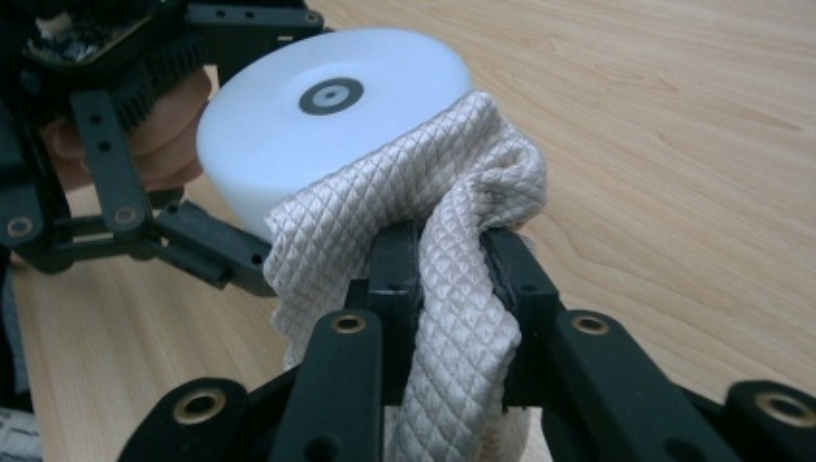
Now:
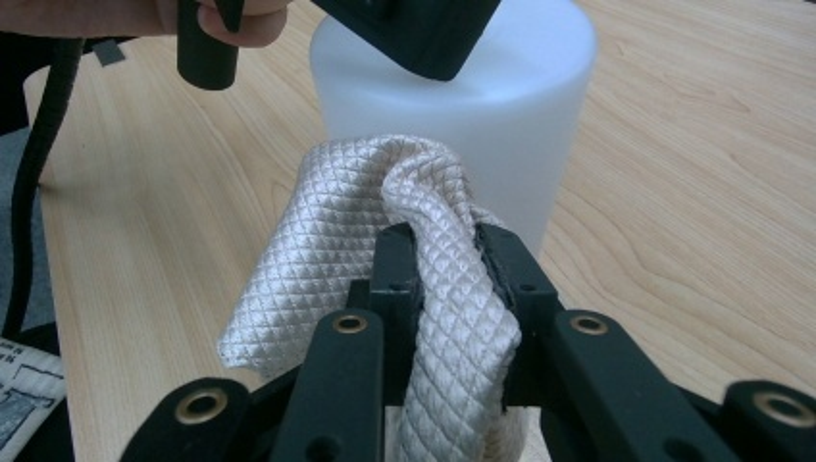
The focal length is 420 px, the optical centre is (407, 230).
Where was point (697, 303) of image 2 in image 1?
[630, 284]
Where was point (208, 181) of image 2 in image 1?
hidden
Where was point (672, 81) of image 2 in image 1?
[603, 70]
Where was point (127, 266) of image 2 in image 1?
[96, 321]
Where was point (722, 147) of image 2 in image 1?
[651, 128]
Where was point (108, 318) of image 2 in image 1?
[80, 373]
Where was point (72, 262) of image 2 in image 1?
[43, 324]
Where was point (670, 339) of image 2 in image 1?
hidden
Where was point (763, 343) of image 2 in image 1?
[692, 314]
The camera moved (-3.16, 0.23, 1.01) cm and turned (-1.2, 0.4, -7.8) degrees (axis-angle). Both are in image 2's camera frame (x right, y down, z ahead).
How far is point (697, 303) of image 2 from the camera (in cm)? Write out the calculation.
In image 1: (630, 284)
Lens distortion: small
Without the rotation = (630, 284) rotated by (1.2, -0.4, 7.8) degrees = (617, 304)
Shift in x = 617 - 697 = -80 px
Pixels from centre = 617 - 407 = 210 px
Depth = (focal length * move right - pixels from centre * move ahead) / shift = (420 * (-3.16) - 210 * 1.01) / (-80) = (-1327.2 - 212.1) / (-80) = -1539.3 / (-80) = 19.2 cm
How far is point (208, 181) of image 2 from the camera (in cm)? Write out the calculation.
In image 1: hidden, so can't triangulate
Depth by eye: about 26.5 cm
